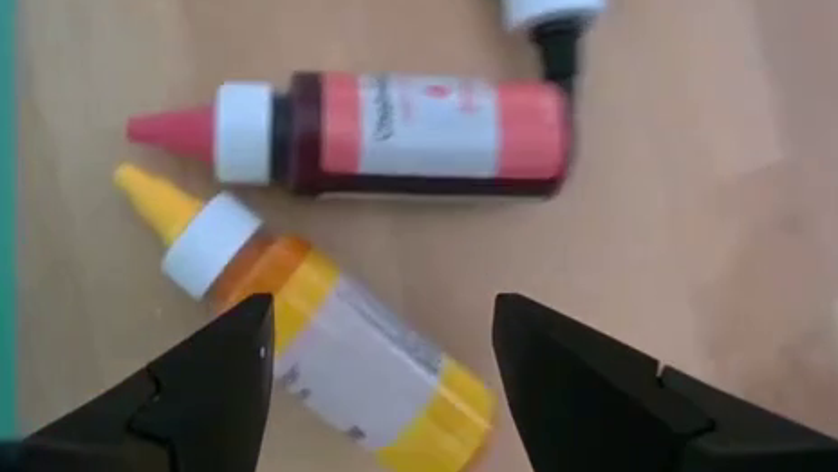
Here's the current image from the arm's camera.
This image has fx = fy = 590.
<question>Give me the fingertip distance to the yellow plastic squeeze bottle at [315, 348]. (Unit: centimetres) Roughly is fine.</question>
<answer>4 centimetres</answer>
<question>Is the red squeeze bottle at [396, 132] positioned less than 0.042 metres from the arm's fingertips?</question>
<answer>Nope</answer>
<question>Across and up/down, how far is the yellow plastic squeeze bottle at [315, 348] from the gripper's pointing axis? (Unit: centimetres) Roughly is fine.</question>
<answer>Left 2 centimetres and down 3 centimetres</answer>
